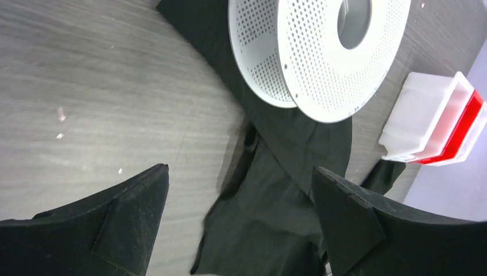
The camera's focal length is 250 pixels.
the cloth @ 262,238 is the destination; in depth from the camera, the white spool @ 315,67 goes farther
Considering only the image's vertical axis, the way the white spool lies from the cloth @ 262,238 is up.
To line up with the cloth @ 262,238, the gripper should sidestep right.
